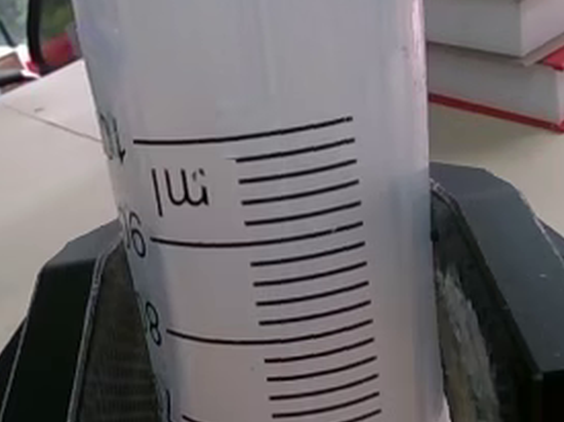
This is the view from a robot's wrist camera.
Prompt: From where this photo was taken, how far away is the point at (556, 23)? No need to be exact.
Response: 0.39 meters

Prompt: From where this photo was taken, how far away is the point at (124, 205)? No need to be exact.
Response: 0.08 meters

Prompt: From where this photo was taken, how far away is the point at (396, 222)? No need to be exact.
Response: 0.08 meters

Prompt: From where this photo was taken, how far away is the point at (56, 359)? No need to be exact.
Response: 0.07 meters

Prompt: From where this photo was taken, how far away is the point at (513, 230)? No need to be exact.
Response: 0.08 meters

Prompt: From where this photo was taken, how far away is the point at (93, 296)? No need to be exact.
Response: 0.08 meters

